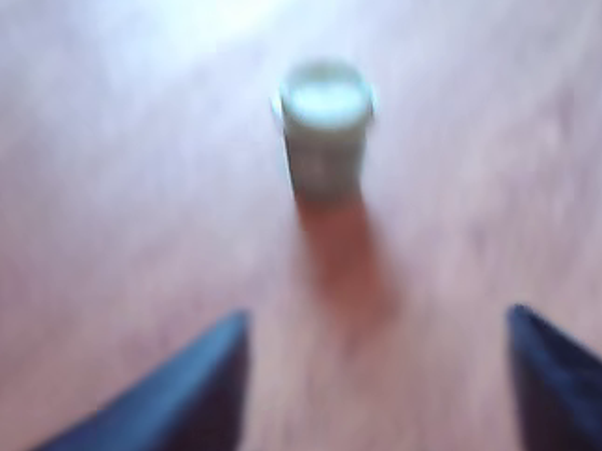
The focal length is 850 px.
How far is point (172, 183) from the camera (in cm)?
32.1
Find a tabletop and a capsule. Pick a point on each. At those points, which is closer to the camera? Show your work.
Tabletop: pixel (21, 68), depth ~ 38.2 cm
Capsule: pixel (327, 129), depth ~ 28.4 cm
Depths: 28.4 < 38.2
Closer: capsule
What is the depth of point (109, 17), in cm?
42.0
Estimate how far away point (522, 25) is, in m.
0.418
